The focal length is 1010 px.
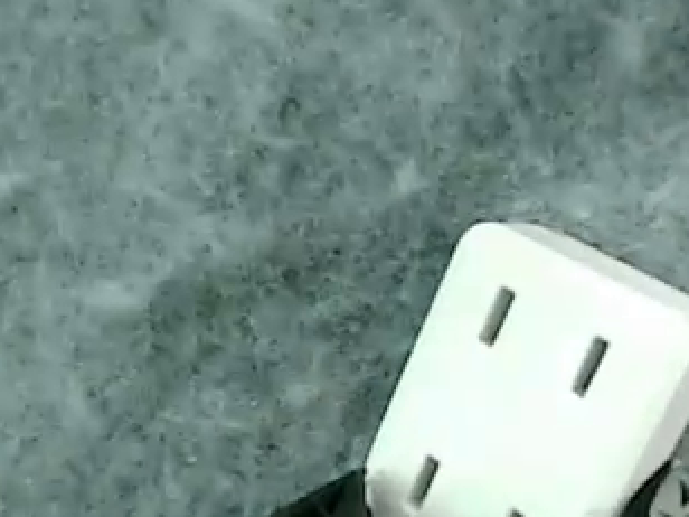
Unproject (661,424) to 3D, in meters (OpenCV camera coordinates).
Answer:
(0.037, 0.019, 0.116)

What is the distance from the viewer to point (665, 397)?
4.51 inches

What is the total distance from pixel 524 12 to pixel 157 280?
0.067 meters

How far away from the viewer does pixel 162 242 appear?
15.7cm

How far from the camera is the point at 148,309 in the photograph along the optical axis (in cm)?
15.9

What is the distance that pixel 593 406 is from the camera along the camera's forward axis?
0.118m

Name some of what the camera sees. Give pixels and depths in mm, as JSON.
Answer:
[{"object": "white outlet socket", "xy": [540, 435], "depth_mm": 120}]

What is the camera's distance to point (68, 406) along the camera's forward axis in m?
0.166

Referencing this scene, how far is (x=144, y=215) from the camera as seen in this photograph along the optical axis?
158mm

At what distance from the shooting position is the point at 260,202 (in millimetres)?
151

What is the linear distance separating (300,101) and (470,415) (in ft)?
0.173

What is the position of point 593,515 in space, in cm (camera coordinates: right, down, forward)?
(3.0, 3.1, 11.9)

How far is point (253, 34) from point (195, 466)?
0.067m

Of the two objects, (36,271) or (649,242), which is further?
(36,271)

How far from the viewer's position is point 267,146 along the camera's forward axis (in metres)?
0.150

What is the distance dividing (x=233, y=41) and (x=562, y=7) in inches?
1.84
